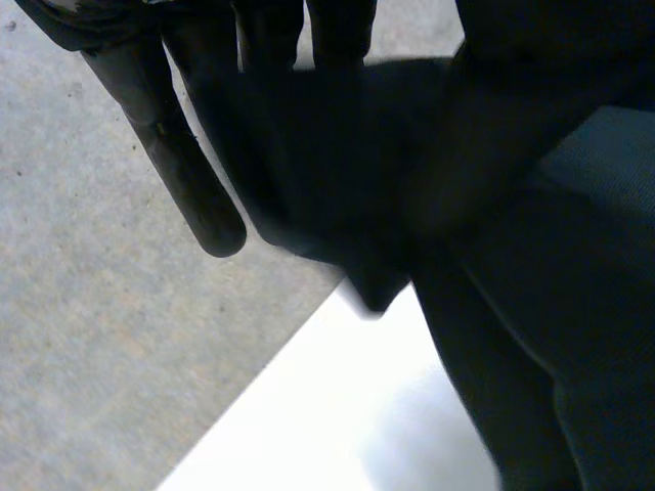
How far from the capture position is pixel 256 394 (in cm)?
50.9

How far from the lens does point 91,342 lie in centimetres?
47.9

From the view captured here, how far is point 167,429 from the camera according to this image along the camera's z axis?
0.514 metres

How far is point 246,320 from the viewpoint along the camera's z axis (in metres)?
0.543

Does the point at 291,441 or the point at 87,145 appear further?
the point at 87,145

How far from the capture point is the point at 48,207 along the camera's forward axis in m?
0.456

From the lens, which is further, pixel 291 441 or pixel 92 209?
pixel 92 209

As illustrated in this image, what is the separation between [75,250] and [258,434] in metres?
0.300

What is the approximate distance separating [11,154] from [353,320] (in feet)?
1.399

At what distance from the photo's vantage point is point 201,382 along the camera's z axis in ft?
1.724

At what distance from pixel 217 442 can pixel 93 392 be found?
0.162m

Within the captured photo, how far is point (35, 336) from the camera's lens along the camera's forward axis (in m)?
0.458

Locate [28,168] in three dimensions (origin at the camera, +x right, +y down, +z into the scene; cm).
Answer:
(-33.8, -9.1, 44.7)

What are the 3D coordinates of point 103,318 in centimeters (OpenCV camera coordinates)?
(-27.1, 8.4, 48.2)

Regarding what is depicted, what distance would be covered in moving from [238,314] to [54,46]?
15.02 inches

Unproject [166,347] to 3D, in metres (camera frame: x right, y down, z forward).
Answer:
(-0.206, 0.125, 0.508)

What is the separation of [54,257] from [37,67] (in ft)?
0.704

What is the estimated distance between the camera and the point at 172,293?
19.99 inches

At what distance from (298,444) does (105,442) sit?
0.284 m

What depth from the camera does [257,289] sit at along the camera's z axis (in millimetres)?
546
